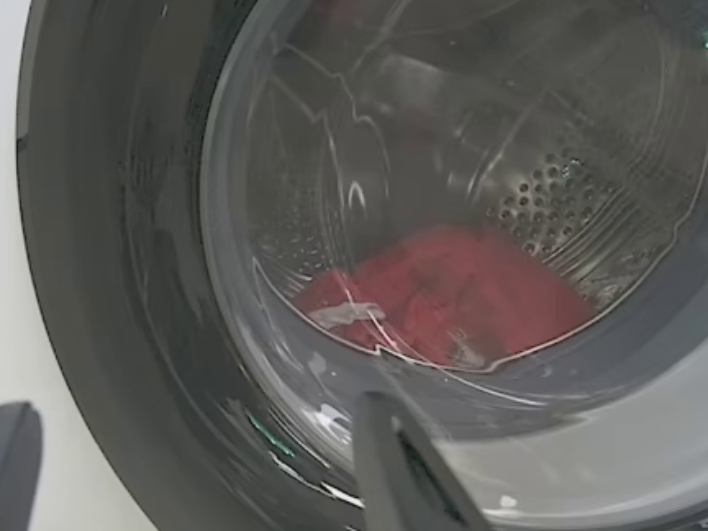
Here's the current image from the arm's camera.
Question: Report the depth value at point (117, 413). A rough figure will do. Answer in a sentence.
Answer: The image puts point (117, 413) at a depth of 416 mm.

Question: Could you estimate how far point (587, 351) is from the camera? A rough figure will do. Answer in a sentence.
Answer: From where the picture was taken, point (587, 351) is about 488 mm away.

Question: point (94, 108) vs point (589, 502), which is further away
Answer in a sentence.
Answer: Of the pair point (94, 108) and point (589, 502), the one farther out is point (589, 502).

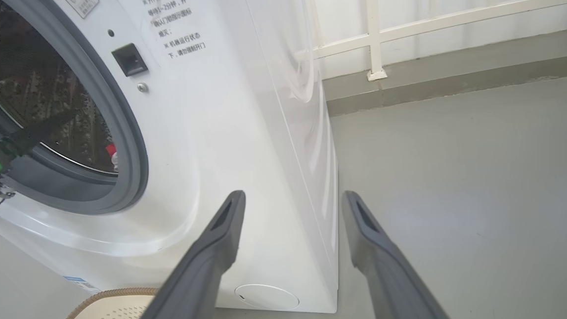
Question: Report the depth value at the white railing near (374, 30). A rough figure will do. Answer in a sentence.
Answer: The image puts the white railing near (374, 30) at a depth of 769 mm.

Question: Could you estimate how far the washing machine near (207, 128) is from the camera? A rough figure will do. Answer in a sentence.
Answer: From where the picture was taken, the washing machine near (207, 128) is about 190 mm away.

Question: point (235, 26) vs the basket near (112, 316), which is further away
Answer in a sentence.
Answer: Of the pair point (235, 26) and the basket near (112, 316), the one farther out is the basket near (112, 316).

